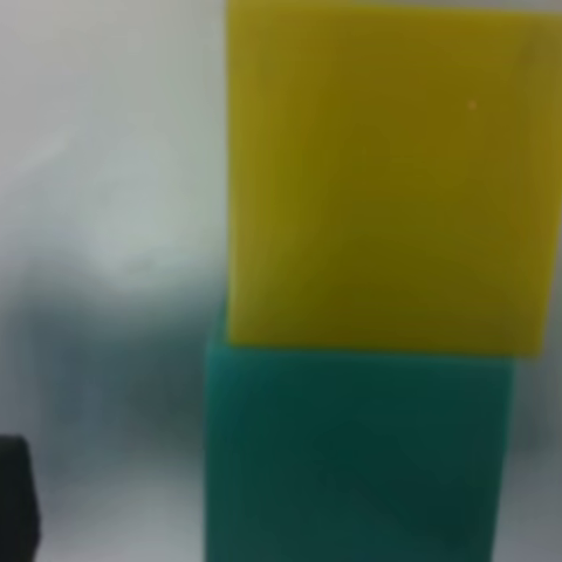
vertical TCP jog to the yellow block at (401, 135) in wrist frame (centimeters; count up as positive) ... 5.6
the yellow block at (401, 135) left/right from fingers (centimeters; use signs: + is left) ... -1.3
